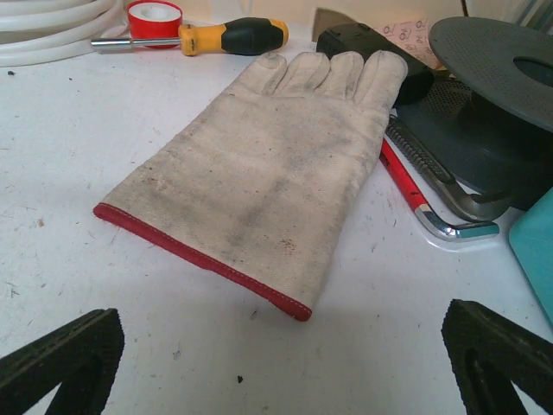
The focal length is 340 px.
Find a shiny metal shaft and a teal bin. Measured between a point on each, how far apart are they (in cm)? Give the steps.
Shiny metal shaft: at (122, 43), depth ~ 29.7 cm
Teal bin: at (530, 235), depth ~ 21.3 cm
Gap in the image plane ~ 34.2 cm
Depth gap = 29.7 - 21.3 = 8.4 cm
Straight-line distance = sqrt(gap in the image plane**2 + depth gap**2) = sqrt(34.2**2 + 8.4**2) = 35.2 cm
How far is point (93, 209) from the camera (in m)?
0.18
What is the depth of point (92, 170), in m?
0.21
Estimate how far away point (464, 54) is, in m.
0.26
